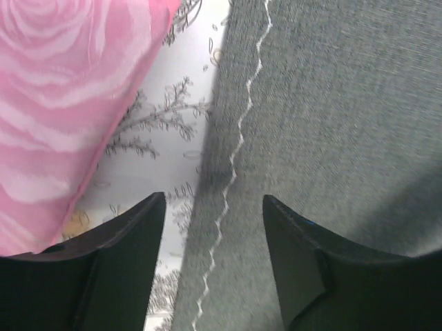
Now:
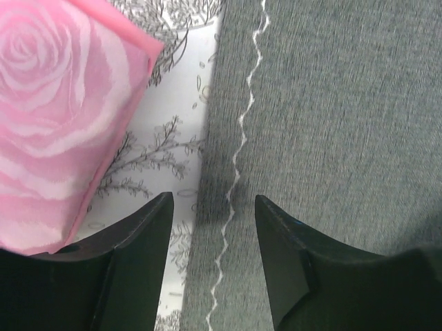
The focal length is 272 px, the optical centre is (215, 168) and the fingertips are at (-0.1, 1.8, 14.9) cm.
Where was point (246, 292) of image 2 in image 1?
[242, 253]
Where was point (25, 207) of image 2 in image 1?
[33, 160]
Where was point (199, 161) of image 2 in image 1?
[207, 123]
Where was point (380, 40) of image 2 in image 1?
[379, 16]
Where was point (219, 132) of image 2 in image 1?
[227, 96]
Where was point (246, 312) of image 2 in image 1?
[241, 272]
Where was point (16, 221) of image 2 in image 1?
[24, 173]
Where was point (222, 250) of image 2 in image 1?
[223, 212]
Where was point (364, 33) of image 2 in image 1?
[365, 9]
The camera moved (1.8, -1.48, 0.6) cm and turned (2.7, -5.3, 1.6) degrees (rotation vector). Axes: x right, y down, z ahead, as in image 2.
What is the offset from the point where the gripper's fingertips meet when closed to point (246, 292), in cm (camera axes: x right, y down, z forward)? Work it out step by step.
Same point in image 1: (242, 253)
Lens distortion: small
With the camera's turn undone = (242, 253) rotated by (-2.7, 5.3, -1.6) degrees = (271, 267)
Shift in x = 271 - 246 = 25 px
Pixels from centre = 271 - 215 = 56 px
Depth = (focal length · move right - pixels from centre · move ahead) / shift = (272 · 1.8 - 56 · 0.6) / 25 = (489.6 - 33.6) / 25 = 456 / 25 = 18.2 cm
Right of the camera = (x - centre x) · depth / focal length = (246 - 215) · 18.2 / 272 = 2.1 cm
Down from the camera = (y - centre y) · depth / focal length = (292 - 168) · 18.2 / 272 = 8.3 cm
From the fingertips = (right, down, depth) - fingertips = (2.1, 8.3, 18.2) - (-0.1, 1.8, 14.9) = (2.2, 6.5, 3.3) cm
Would closing now pinch that exact spot? no
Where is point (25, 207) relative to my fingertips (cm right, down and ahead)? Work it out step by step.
Same point in image 1: (33, 160)
Lens distortion: small
With the camera's turn undone = (33, 160) rotated by (-2.7, 5.3, -1.6) degrees = (67, 177)
Shift in x = 67 - 25 = 42 px
Pixels from centre = 67 - 215 = -148 px
Depth = (focal length · move right - pixels from centre · move ahead) / shift = (272 · 1.8 - (-148) · 0.6) / 42 = (489.6 - (-88.8)) / 42 = 578.4 / 42 = 13.8 cm
Right of the camera ≈ -9.8 cm
Down from the camera ≈ 2.1 cm
From the fingertips = (right, down, depth) - fingertips = (-9.8, 2.1, 13.8) - (-0.1, 1.8, 14.9) = (-9.7, 0.3, -1.1) cm
Would closing now pinch that exact spot? no
